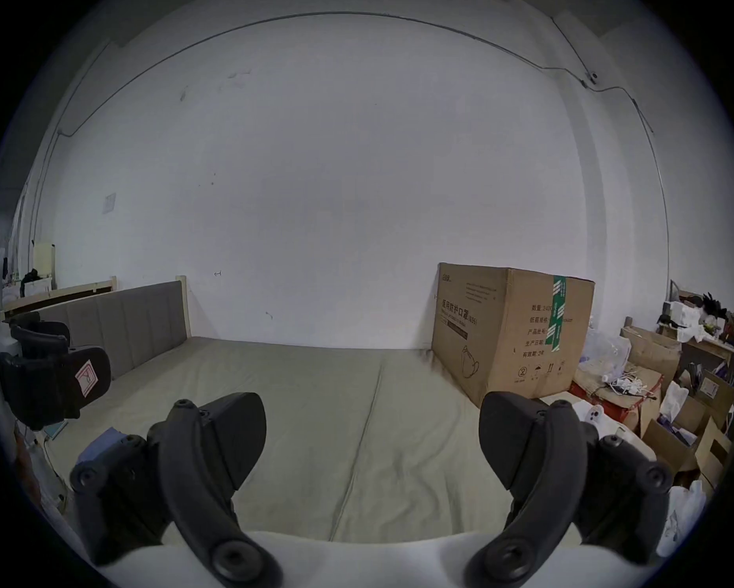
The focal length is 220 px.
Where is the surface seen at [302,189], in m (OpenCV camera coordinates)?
(-0.346, -0.554, 1.081)

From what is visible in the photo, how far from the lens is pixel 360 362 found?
3.376 ft

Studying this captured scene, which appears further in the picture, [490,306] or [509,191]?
[509,191]

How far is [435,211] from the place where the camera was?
3.726 ft

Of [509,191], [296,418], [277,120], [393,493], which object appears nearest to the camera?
[393,493]

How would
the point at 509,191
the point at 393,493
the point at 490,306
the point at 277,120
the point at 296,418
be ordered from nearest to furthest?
the point at 393,493
the point at 296,418
the point at 490,306
the point at 277,120
the point at 509,191

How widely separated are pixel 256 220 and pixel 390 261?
0.765 meters

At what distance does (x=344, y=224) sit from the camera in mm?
1126

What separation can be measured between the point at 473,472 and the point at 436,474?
95 mm

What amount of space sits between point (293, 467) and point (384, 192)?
3.962 feet

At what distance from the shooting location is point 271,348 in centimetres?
111.6

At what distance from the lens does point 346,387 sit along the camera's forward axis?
31.46 inches

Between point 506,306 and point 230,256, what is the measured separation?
4.339 feet

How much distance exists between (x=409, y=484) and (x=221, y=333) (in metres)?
1.263

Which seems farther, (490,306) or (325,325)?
(325,325)

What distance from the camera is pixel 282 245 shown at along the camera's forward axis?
1.119 meters

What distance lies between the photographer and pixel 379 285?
118.7cm

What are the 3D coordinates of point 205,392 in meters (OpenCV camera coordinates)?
(-0.590, 0.355, 0.626)

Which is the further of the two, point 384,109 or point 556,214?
point 556,214

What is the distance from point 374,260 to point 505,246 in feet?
2.658

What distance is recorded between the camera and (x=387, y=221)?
113.7 cm

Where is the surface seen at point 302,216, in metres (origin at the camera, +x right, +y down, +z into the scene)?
(-0.341, -0.405, 1.104)

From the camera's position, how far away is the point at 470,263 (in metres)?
1.181
